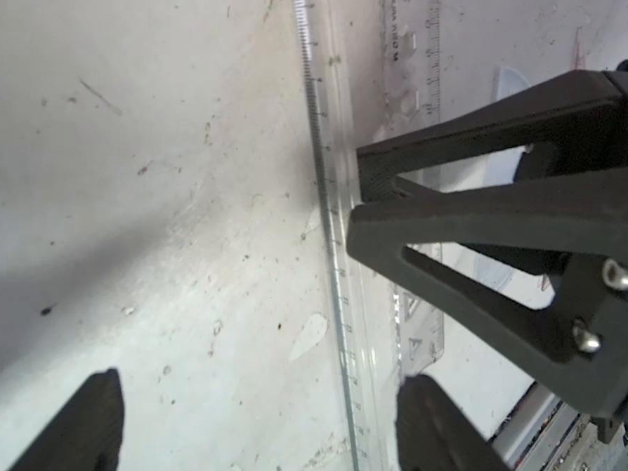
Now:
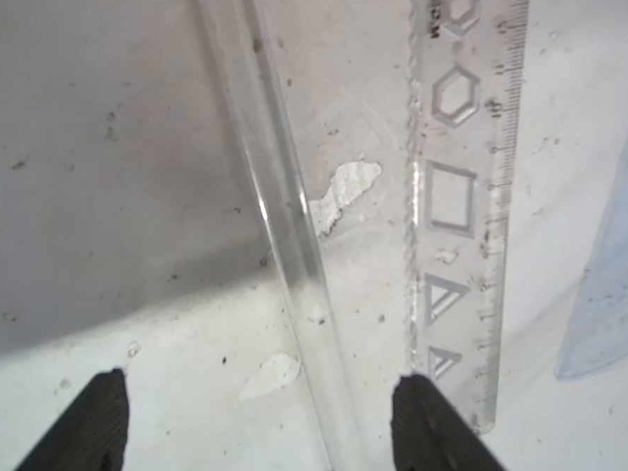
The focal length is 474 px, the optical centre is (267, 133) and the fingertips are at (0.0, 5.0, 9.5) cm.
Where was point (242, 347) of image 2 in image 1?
[290, 313]
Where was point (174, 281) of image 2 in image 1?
[246, 260]
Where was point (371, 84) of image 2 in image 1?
[361, 93]
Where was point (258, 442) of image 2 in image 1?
[302, 399]
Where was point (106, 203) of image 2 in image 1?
[202, 197]
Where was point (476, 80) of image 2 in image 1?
[417, 89]
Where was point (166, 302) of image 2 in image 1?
[241, 280]
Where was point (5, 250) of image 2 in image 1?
[128, 248]
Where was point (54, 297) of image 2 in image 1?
[162, 287]
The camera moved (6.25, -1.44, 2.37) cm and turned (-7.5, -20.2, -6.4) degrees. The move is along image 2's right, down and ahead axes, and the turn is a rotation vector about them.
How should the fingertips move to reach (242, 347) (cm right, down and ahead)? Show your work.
In image 1: (290, 313)
Lens distortion: small
Corrected for the turn = (290, 313) rotated by (7.5, 20.2, 6.4) degrees = (445, 266)
Shift in x = 445 - 242 = 203 px
Pixels from centre = 445 - 267 = 178 px
Depth = (focal length × move right - pixels from centre × move ahead) / shift = (474 × 6.25 - 178 × 2.37) / 203 = (2962.5 - 421.86) / 203 = 2540.64 / 203 = 12.5 cm
Right of the camera ≈ -0.7 cm
Down from the camera ≈ 5.3 cm
Offset = (right, down, depth) - fingertips = (-0.7, 5.3, 12.5) - (0.0, 5.0, 9.5) = (-0.7, 0.3, 3.0) cm
If I closed now, would that point be between the fingertips? no
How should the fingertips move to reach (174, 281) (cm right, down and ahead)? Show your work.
In image 1: (246, 260)
Lens distortion: small
Corrected for the turn = (246, 260) rotated by (7.5, 20.2, 6.4) degrees = (405, 205)
Shift in x = 405 - 174 = 231 px
Pixels from centre = 405 - 267 = 138 px
Depth = (focal length × move right - pixels from centre × move ahead) / shift = (474 × 6.25 - 138 × 2.37) / 231 = (2962.5 - 327.06) / 231 = 2635.44 / 231 = 11.4 cm
Right of the camera ≈ -2.2 cm
Down from the camera ≈ 3.3 cm
Offset = (right, down, depth) - fingertips = (-2.2, 3.3, 11.4) - (0.0, 5.0, 9.5) = (-2.2, -1.7, 1.9) cm
If I closed now, would that point be between the fingertips? no
